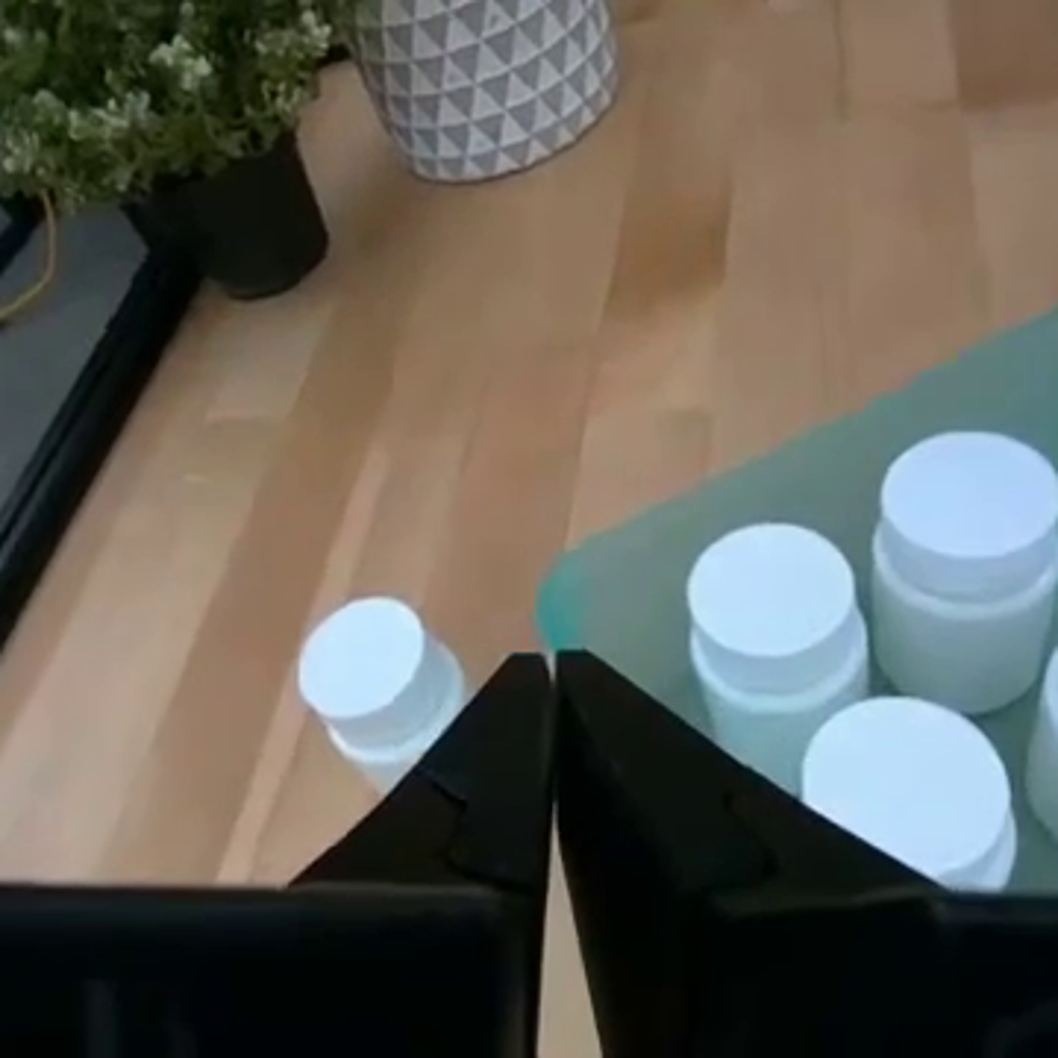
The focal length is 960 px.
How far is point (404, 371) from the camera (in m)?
0.41
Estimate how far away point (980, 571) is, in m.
0.20
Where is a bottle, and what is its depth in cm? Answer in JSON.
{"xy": [965, 542], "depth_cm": 19.9}
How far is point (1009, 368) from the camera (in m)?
0.24
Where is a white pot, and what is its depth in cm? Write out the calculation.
Pixel: (489, 72)
Edges: (368, 91), (615, 91)
Apparent size = 615 − 368 = 247 px
Physical size ≈ 12.4 cm
Distance = focal length × physical size ÷ apparent size = 960 × 12.4 ÷ 247 = 48.2 cm
